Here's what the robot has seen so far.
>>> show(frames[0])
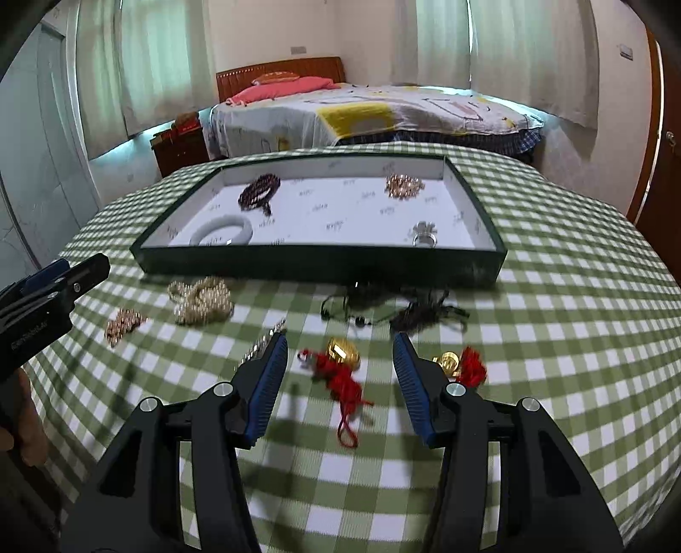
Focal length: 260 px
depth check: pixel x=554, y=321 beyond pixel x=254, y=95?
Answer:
No
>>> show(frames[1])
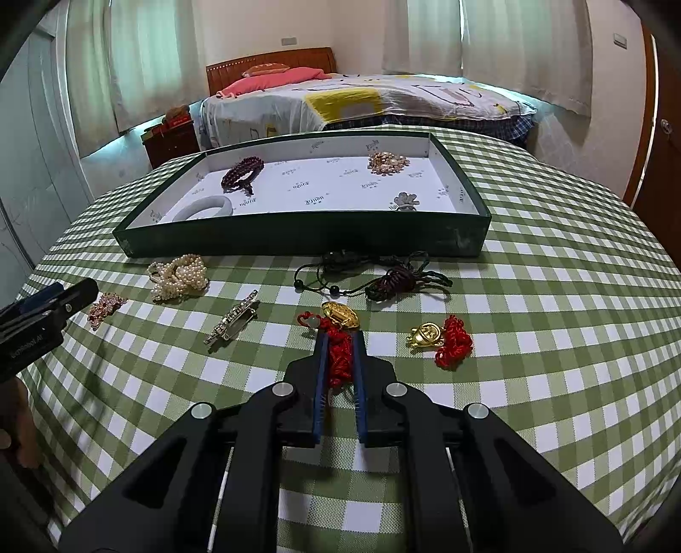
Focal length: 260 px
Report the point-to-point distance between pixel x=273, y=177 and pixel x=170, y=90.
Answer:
Around 243.4 cm
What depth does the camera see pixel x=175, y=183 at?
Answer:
Around 28.2 cm
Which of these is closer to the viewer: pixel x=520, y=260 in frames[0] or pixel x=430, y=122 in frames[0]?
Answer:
Pixel x=520, y=260 in frames[0]
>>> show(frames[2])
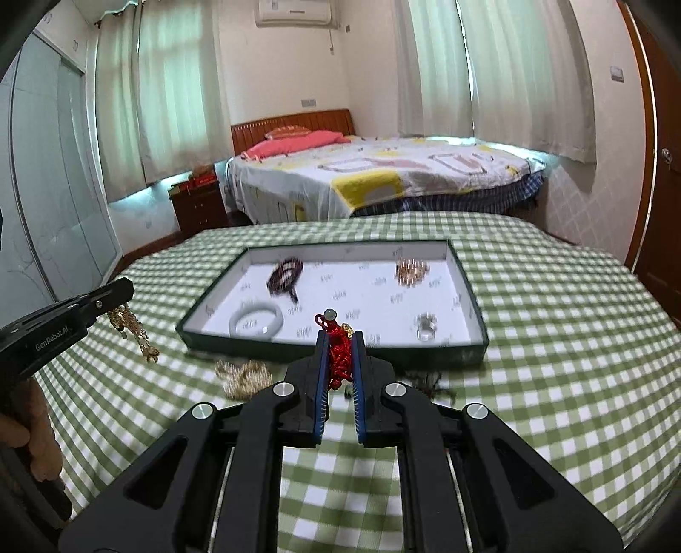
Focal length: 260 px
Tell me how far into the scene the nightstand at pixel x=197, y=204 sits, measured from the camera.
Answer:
Around 198.7 cm
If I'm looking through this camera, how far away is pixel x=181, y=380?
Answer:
Around 23.8 cm
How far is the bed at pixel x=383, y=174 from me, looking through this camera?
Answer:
Around 71.3 cm
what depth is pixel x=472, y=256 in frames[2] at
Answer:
Around 38.7 cm
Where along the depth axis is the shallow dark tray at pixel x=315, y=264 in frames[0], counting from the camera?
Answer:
Around 18.3 cm
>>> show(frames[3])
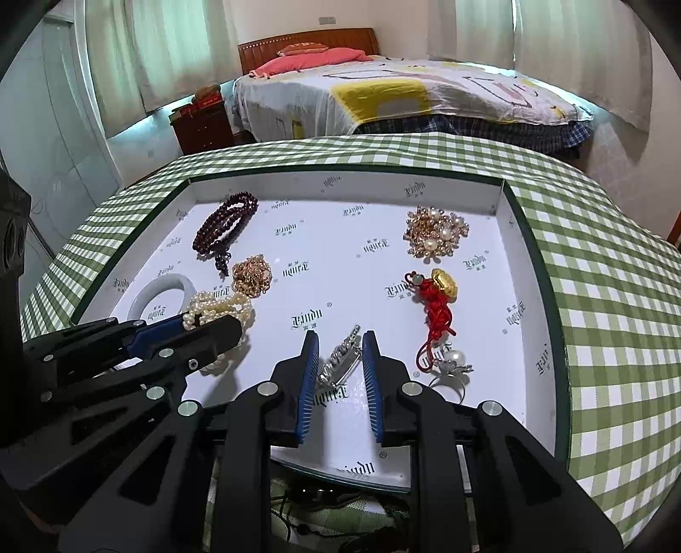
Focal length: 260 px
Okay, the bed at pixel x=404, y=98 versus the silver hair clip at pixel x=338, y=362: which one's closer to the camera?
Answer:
The silver hair clip
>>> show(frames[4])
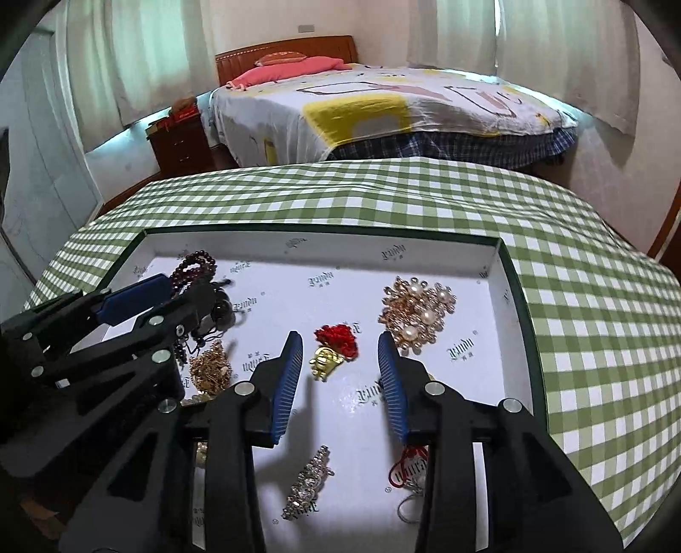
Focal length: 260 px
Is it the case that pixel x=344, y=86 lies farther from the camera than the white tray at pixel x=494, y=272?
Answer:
Yes
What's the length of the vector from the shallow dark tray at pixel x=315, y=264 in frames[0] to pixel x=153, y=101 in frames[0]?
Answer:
Around 259.3 cm
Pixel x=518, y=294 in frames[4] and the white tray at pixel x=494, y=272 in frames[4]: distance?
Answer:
Around 3.8 cm
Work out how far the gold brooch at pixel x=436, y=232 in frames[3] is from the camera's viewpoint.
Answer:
Around 18.0 cm
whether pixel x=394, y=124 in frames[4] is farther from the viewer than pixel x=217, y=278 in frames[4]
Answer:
Yes
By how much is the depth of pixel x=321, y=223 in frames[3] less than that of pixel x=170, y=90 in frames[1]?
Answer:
131.6 cm
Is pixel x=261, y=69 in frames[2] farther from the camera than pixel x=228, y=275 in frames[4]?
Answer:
Yes
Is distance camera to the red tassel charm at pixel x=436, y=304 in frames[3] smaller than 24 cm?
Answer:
Yes
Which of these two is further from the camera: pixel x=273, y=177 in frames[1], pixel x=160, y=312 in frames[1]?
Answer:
Pixel x=273, y=177 in frames[1]
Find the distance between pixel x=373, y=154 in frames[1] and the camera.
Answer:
Around 32.3 cm
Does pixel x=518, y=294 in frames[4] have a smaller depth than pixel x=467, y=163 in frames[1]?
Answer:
Yes
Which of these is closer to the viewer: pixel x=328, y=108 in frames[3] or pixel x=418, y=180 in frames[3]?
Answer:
Pixel x=418, y=180 in frames[3]
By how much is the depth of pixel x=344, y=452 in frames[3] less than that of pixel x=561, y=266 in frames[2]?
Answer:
22.8 cm
